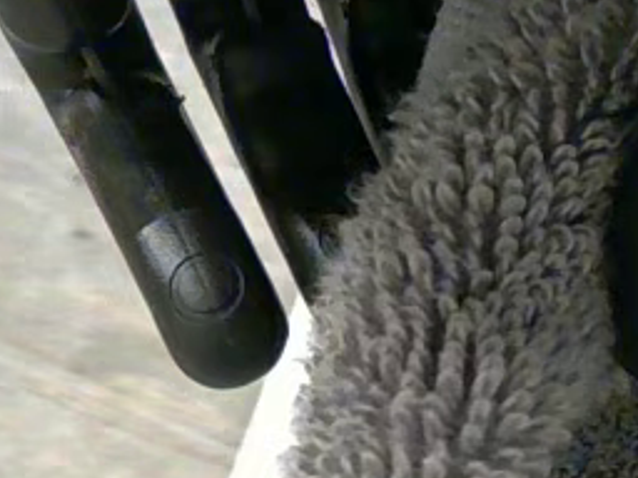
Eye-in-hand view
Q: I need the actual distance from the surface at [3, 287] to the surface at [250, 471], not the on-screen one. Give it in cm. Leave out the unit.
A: 19.4
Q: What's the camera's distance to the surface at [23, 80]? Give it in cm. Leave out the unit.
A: 72.2
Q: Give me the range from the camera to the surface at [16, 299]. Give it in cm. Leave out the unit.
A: 66.6
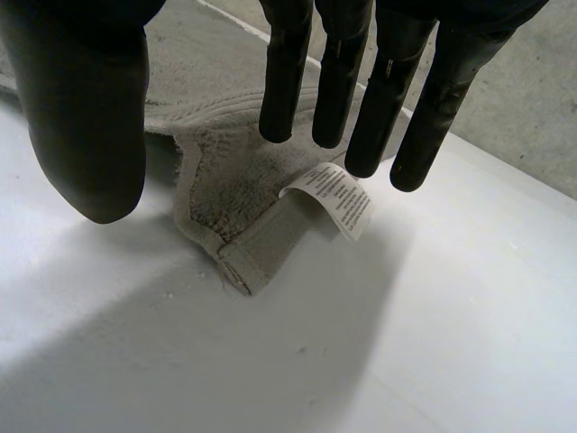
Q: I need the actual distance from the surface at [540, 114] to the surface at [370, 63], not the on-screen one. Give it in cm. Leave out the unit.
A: 26.3
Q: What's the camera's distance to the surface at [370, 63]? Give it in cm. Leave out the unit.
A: 59.4
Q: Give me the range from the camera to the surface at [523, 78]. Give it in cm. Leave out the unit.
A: 50.2
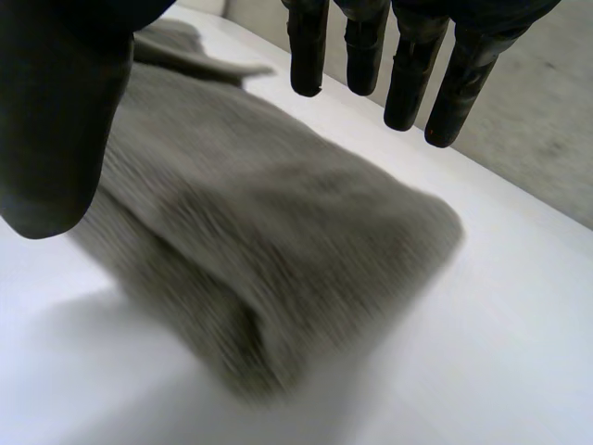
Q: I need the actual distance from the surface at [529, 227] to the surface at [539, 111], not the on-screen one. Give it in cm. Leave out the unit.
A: 20.4
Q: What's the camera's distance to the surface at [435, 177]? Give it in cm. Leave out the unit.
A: 48.6
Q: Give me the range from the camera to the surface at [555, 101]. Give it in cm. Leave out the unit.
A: 52.9
